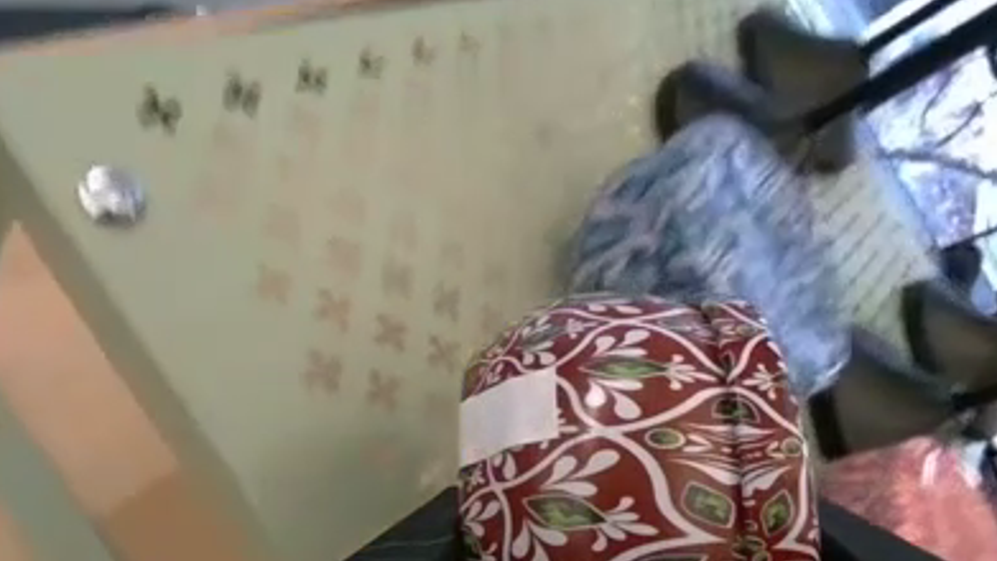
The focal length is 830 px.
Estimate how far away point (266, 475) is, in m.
0.12
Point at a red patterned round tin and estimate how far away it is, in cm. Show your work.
Location: (636, 490)
Endpoints: (468, 545), (814, 522)
Apparent size = √((814 - 468)² + (545 - 522)²) = 347 px
Physical size ≈ 3.7 cm
Distance from the camera = focal length · physical size / apparent size = 830 · 3.7 / 347 = 8.9 cm
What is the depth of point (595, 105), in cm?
21.6
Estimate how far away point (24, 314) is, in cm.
23.2
